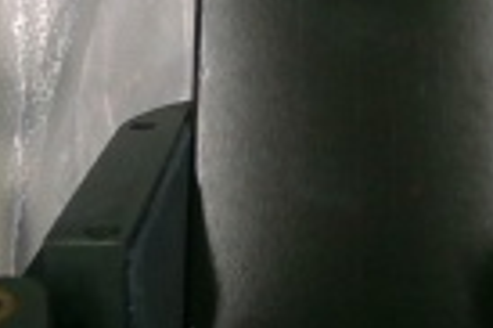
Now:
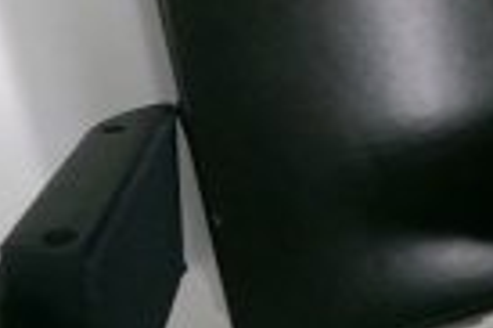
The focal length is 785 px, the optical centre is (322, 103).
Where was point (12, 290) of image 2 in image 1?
on the gripper
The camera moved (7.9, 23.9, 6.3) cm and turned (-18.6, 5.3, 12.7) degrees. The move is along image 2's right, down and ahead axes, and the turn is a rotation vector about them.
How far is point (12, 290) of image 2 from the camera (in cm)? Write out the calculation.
In image 1: it moves with the camera, so can't triangulate
Depth ≈ 6.7 cm
